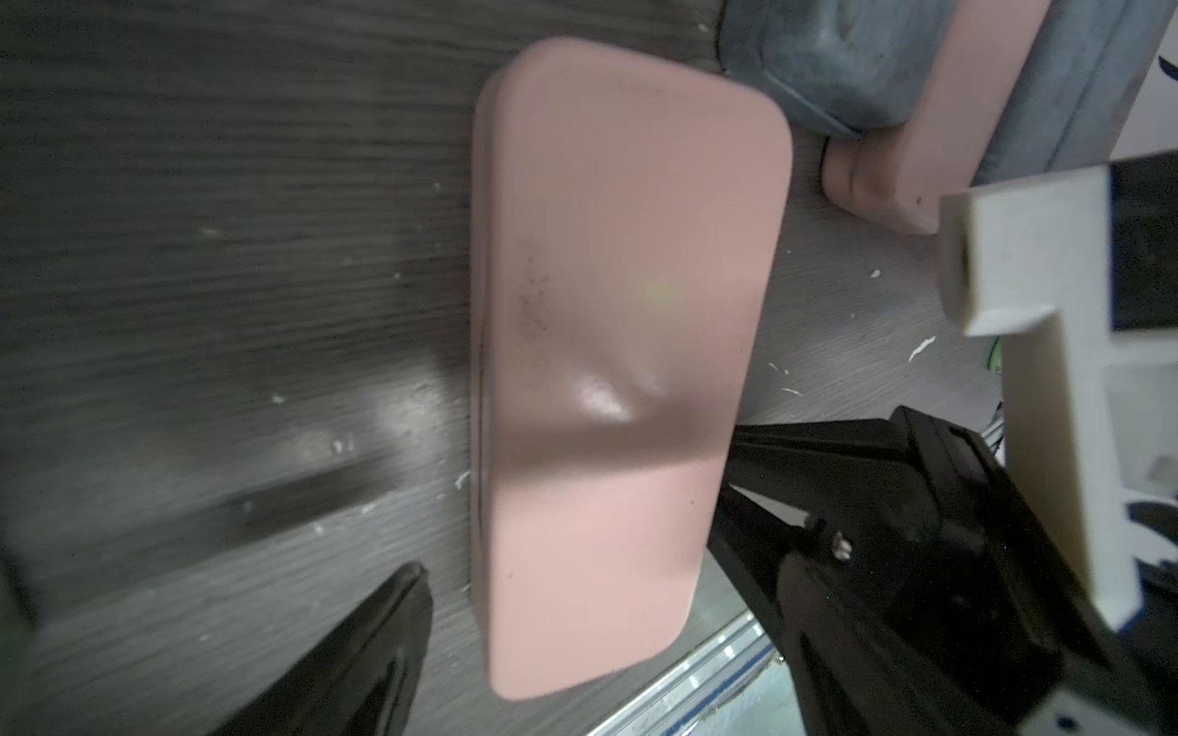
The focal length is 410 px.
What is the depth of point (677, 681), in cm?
25.4
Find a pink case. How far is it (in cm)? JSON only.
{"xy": [632, 162], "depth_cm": 7.9}
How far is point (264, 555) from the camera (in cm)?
9.8
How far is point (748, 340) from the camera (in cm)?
10.7
